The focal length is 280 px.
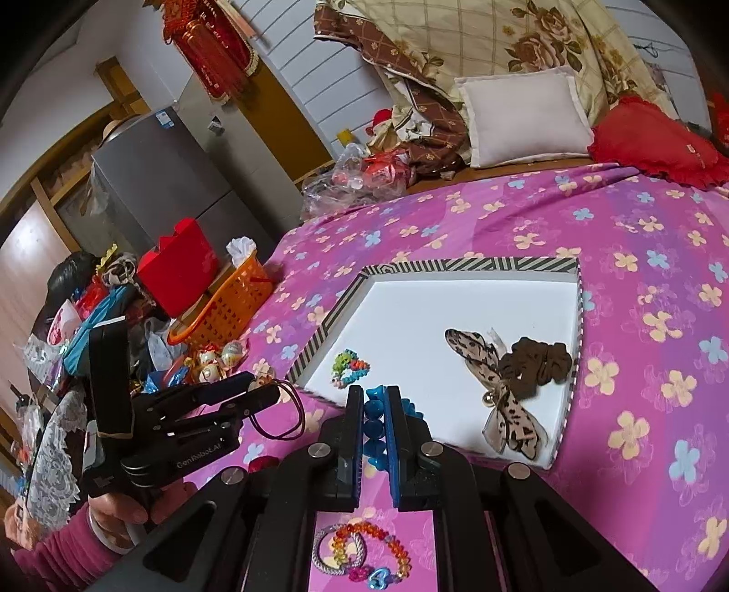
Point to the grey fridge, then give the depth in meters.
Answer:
(164, 173), 0.988 meters

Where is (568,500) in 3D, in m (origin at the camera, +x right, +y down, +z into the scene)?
(0.153, 0.135, 0.140)

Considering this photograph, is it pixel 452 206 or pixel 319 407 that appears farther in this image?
pixel 452 206

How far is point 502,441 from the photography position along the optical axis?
7.44 inches

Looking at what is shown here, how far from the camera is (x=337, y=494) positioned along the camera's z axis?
64 mm

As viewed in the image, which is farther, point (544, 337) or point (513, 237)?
point (513, 237)

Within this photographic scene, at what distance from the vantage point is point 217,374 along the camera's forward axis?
528 mm

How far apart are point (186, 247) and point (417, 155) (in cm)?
73.4

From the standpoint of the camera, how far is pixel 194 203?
1.145 m

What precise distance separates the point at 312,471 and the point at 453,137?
93.5 centimetres

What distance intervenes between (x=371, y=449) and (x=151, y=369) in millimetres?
1413

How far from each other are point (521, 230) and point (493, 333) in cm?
21.5

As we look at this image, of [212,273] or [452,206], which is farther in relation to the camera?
[212,273]

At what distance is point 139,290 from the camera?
3.115ft

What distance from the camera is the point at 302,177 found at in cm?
135.6

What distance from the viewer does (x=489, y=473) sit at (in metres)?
0.068

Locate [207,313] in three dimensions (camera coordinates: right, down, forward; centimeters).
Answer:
(-35.7, -2.2, 55.8)

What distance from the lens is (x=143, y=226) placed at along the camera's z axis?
93.9 centimetres
